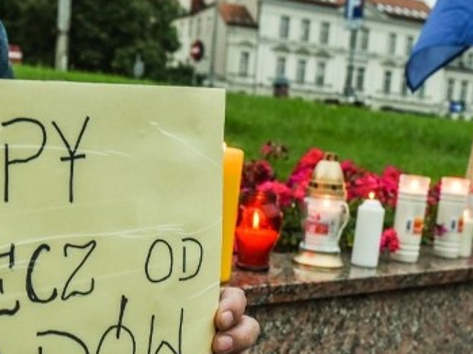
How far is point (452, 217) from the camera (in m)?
2.736
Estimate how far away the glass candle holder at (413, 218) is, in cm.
255.1
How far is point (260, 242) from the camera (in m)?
2.088
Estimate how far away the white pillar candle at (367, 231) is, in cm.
236.7
